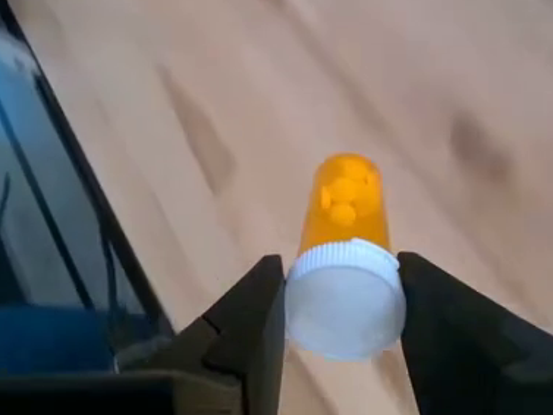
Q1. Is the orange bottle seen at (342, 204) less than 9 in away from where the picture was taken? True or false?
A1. true

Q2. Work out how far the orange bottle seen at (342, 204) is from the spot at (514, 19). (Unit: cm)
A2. The actual distance between the orange bottle seen at (342, 204) and the spot at (514, 19) is close to 13.9 cm.

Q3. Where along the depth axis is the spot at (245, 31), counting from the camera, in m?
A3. From the lens, the spot at (245, 31) is about 0.290 m away.

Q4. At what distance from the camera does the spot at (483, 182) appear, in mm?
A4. Looking through the camera, the spot at (483, 182) is about 210 mm away.

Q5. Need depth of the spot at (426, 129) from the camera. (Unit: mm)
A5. The spot at (426, 129) is at a depth of 224 mm.

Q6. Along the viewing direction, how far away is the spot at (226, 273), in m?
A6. The spot at (226, 273) sits 0.318 m from the camera.

